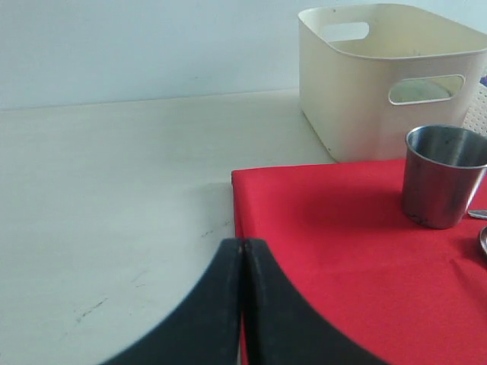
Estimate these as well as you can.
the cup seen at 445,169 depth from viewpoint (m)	0.34
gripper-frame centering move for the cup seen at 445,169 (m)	0.18 right, 0.05 down
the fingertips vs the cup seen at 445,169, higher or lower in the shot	lower
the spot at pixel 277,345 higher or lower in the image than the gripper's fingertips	lower
